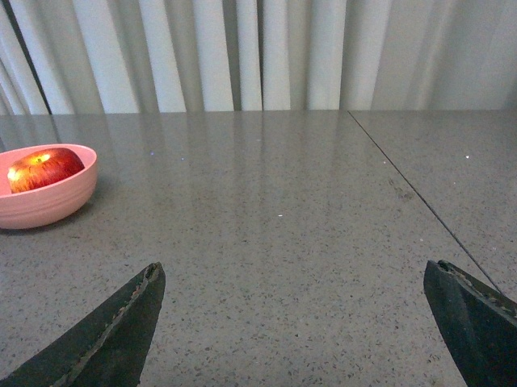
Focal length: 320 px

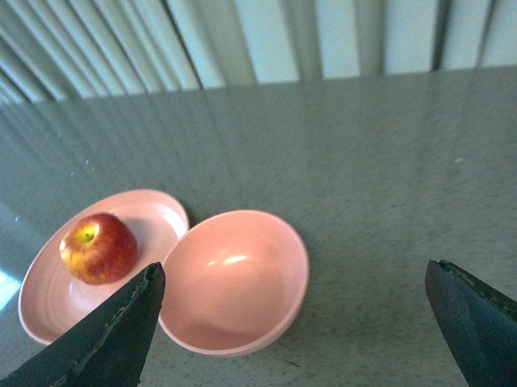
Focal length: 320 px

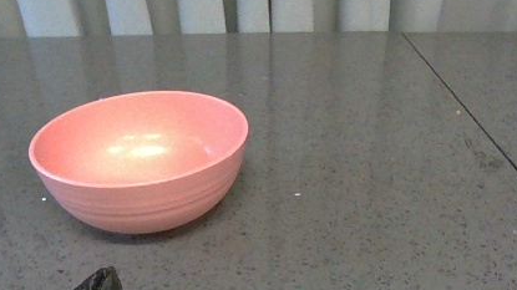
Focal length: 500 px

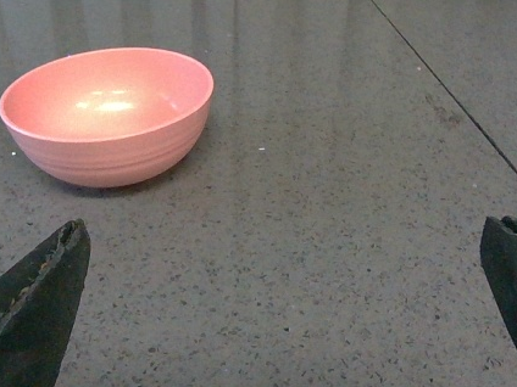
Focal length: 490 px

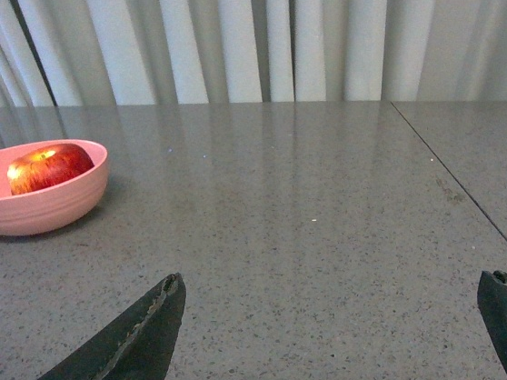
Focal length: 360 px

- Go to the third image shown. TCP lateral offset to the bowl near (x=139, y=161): Left 0.105 m
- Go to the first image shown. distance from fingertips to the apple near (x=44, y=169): 0.328 m
